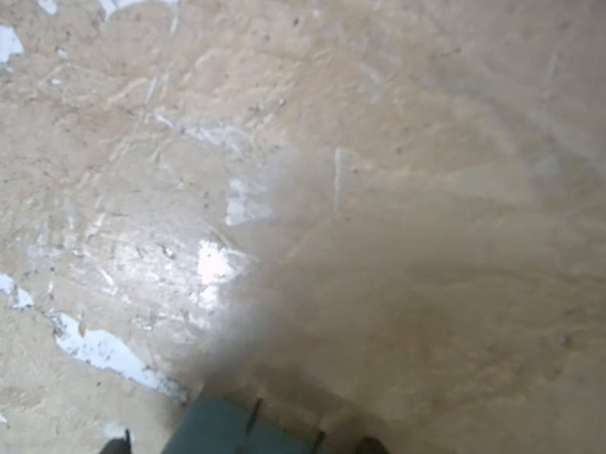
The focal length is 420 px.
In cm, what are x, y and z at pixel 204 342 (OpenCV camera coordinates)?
(-2.4, 2.6, 10.0)

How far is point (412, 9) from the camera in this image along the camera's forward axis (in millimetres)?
83

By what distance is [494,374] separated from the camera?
0.094 m

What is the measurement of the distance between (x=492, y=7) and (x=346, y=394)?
3.05 inches

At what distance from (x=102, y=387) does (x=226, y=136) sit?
0.231 feet

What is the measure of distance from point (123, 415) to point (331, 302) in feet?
0.207

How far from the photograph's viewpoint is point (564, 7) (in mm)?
81

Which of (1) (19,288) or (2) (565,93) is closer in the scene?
(2) (565,93)

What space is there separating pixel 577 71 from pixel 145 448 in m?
0.123

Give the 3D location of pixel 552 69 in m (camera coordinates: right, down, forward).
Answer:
(0.043, -0.026, 0.082)

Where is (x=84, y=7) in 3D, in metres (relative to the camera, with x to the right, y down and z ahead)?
(-0.049, -0.046, 0.089)

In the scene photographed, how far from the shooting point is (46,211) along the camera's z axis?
3.88 inches

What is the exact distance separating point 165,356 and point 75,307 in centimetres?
2.7

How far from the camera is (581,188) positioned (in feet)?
0.281

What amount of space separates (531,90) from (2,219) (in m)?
0.122

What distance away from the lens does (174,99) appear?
0.296 ft

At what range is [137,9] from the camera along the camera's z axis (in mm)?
87

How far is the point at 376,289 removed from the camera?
0.306 feet

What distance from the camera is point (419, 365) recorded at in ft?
0.312
